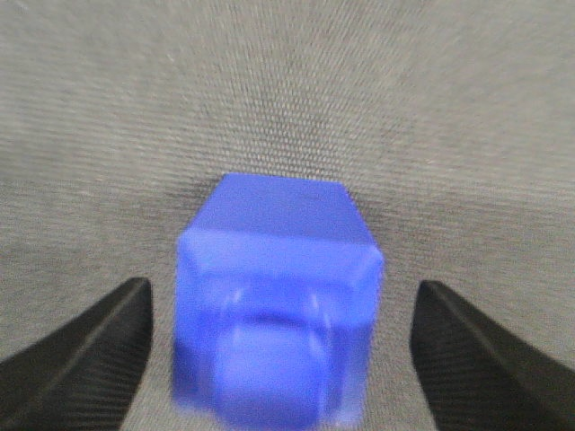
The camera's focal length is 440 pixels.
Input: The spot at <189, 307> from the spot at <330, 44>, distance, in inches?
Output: 4.0
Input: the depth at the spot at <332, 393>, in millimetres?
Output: 103
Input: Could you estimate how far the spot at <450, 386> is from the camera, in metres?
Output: 0.096
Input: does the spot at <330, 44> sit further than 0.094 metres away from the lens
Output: Yep
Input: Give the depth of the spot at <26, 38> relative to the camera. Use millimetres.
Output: 153
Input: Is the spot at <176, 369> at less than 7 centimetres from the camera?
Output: Nope
